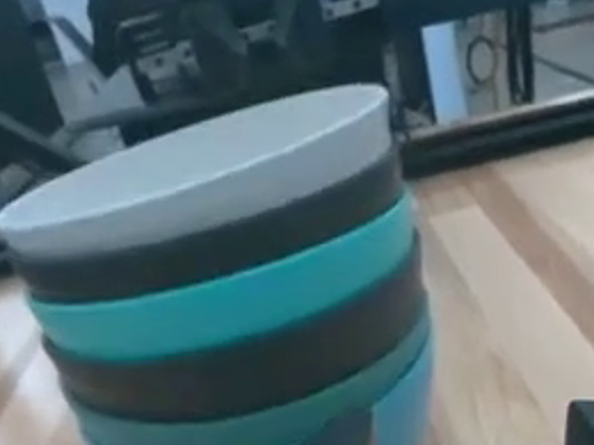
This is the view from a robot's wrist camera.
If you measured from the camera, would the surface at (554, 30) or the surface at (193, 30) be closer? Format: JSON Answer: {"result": "surface at (193, 30)"}
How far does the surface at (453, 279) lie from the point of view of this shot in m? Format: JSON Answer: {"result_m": 0.504}
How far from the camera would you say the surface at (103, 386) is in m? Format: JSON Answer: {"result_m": 0.255}
